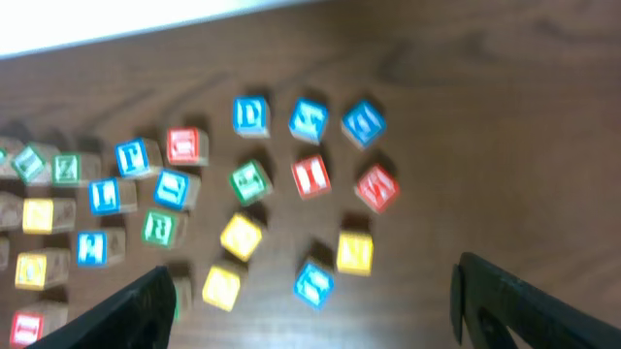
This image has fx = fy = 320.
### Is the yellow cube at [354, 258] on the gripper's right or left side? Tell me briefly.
Should be right.

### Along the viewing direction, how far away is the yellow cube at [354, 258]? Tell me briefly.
Somewhere near 0.288 metres.

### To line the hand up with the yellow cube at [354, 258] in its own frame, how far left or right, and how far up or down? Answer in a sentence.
Move 0.042 metres to the right and 0.120 metres down.

